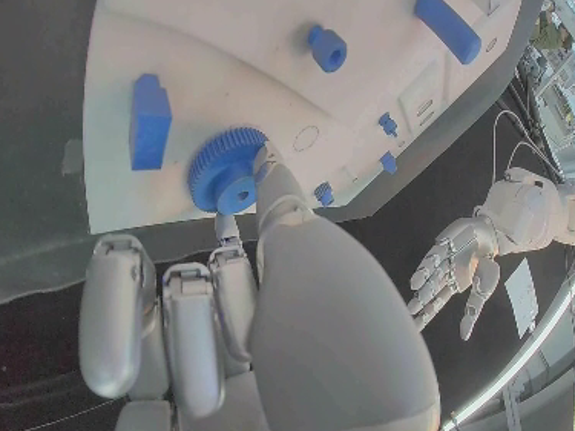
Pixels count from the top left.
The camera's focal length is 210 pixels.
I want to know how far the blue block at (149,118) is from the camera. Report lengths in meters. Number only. 0.06
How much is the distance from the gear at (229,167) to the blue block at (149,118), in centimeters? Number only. 6
